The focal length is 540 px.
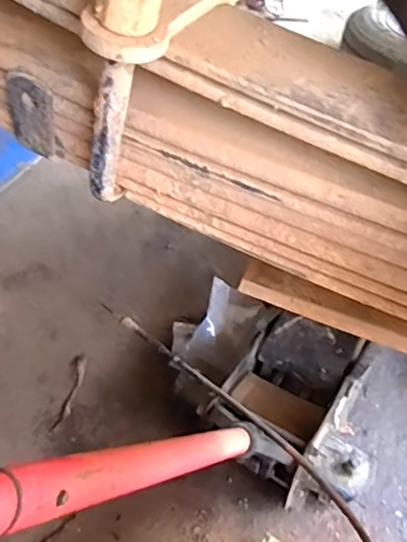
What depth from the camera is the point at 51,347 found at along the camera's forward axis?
1.082m

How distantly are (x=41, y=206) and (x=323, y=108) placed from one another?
3.911ft

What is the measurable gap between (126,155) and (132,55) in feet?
0.234

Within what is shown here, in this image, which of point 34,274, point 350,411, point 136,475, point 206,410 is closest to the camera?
point 136,475

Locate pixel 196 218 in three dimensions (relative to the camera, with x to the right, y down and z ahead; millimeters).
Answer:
(-4, -28, 289)

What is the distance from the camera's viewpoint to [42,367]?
3.441ft

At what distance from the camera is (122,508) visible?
86.3 cm

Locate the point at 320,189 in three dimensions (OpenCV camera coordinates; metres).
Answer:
(0.053, -0.038, 0.243)

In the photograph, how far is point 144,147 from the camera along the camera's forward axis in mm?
267

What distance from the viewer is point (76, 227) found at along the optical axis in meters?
1.298

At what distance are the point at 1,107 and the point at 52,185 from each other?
1111 millimetres

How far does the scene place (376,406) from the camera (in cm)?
102.8

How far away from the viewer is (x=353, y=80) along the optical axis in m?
0.243

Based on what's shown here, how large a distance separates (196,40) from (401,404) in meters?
0.947

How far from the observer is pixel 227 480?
0.910 metres

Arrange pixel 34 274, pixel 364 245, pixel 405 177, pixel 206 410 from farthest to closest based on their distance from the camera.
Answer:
pixel 34 274 → pixel 206 410 → pixel 364 245 → pixel 405 177

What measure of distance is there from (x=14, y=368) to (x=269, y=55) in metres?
0.933

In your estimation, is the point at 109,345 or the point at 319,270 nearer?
the point at 319,270

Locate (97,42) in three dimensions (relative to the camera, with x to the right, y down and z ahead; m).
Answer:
(-0.042, -0.091, 0.211)

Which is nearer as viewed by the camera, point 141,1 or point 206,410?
point 141,1

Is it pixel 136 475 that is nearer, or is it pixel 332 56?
pixel 332 56

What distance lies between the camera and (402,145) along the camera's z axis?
216mm

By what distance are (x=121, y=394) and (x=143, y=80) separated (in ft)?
2.811
